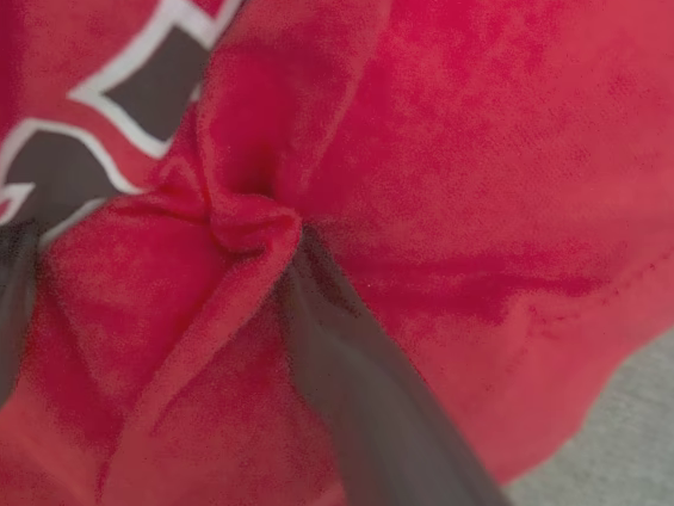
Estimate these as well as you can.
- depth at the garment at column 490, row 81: 3.7 inches
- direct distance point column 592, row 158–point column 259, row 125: 2.0 inches
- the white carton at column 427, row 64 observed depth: White carton not found
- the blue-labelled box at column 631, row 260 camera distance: Not in this picture
